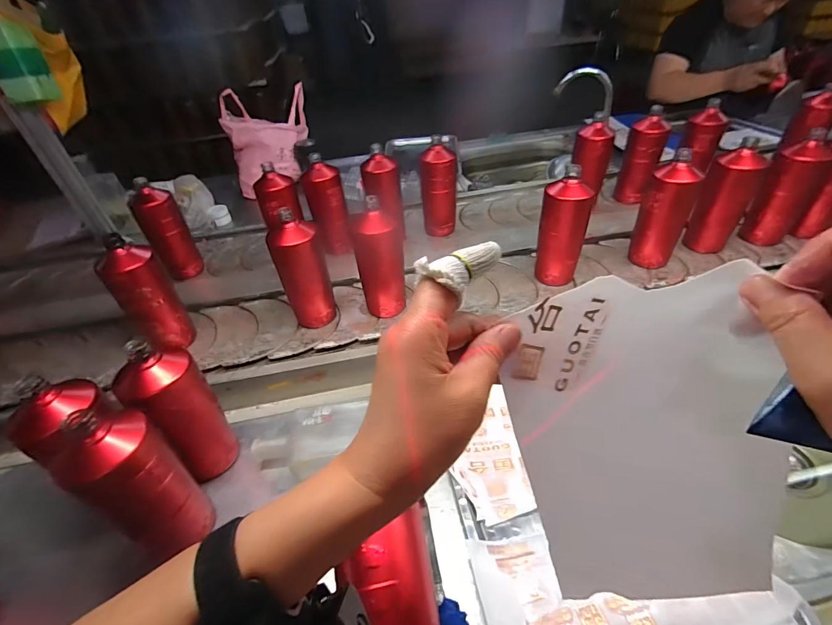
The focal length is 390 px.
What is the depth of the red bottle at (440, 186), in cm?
85.8
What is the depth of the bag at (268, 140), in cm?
116.5
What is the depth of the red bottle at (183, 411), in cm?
47.3
